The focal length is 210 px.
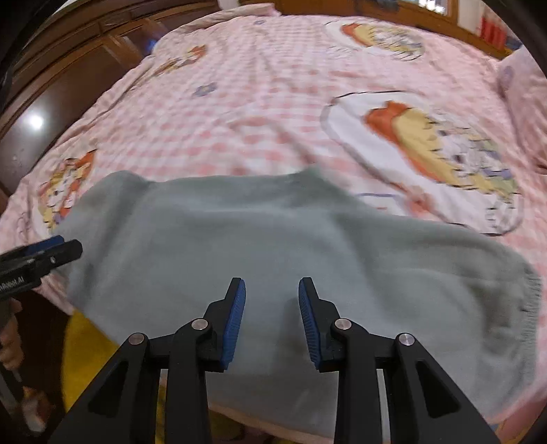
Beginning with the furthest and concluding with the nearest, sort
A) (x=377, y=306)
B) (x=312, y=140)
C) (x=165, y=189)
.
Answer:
(x=312, y=140), (x=165, y=189), (x=377, y=306)

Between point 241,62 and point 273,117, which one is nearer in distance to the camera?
point 273,117

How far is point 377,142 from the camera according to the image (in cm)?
21.8

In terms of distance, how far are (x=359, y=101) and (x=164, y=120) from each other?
337mm

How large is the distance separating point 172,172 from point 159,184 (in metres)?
0.034

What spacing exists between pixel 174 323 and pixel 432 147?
1.133ft

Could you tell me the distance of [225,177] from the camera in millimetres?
201

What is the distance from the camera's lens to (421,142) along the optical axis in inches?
8.61

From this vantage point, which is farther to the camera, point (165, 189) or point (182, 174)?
point (182, 174)

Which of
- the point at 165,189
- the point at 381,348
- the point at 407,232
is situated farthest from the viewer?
the point at 165,189

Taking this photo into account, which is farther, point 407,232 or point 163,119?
point 163,119

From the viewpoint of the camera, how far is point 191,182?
20.2cm

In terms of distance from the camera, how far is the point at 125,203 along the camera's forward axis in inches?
8.19

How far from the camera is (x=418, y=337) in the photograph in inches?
4.41

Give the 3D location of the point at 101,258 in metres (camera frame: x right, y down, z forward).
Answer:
(-0.190, 0.038, 0.177)

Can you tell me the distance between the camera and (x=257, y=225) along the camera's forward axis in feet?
0.570

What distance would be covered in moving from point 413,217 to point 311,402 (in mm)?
171

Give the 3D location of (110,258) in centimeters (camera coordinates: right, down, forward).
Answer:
(-17.3, 3.7, 17.6)

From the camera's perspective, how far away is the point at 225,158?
0.232 metres

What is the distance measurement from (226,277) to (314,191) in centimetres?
10.2

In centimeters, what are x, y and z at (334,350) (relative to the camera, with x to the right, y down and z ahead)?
(2.2, 4.7, 6.6)

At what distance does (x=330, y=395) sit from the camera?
0.104 meters

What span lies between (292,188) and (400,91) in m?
0.312
